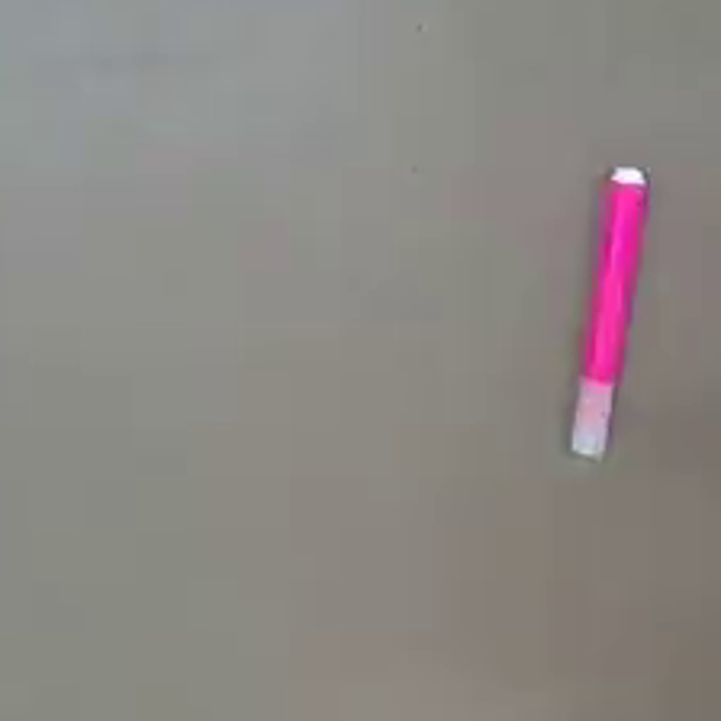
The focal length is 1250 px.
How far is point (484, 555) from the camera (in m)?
0.602
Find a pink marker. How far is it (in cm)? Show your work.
Position in the image: (619, 246)
Opposite edges: (591, 458), (630, 168)
Span in the image = √((630 − 591)² + (458 − 168)²) = 293 px
Real span ≈ 13.2 cm
Depth = focal length × real span ÷ span in the image = 1250 × 13.2 ÷ 293 = 56.3 cm
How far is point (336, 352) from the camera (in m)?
0.583
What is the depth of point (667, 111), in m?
0.553
